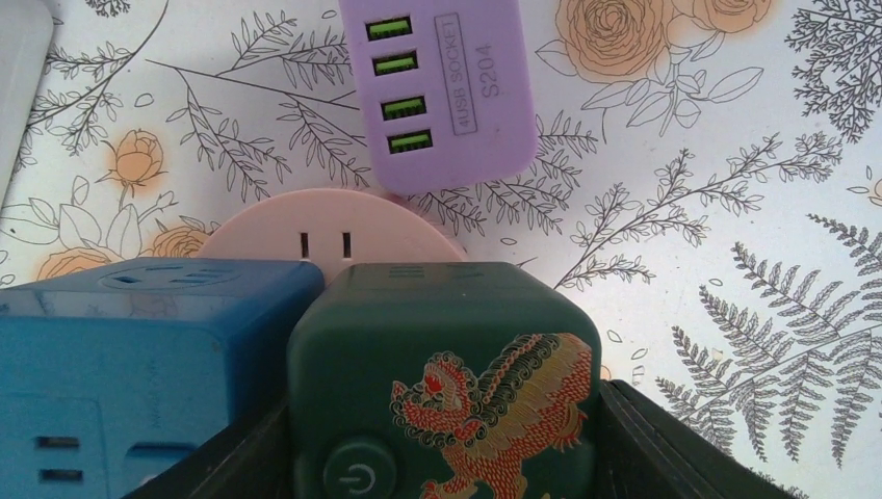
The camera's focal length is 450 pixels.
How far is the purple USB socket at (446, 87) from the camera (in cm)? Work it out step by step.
Actual span ≈ 4.8 cm
Endpoints: (359, 100), (528, 75)
Span in pixels = √((528 − 359)² + (100 − 75)²) = 171 px
Distance from the camera = focal length × actual span / span in pixels = 450 × 4.8 / 171 = 12.6 cm
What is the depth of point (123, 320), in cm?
7.5
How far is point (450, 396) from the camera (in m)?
0.077
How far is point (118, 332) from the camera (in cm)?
7.5
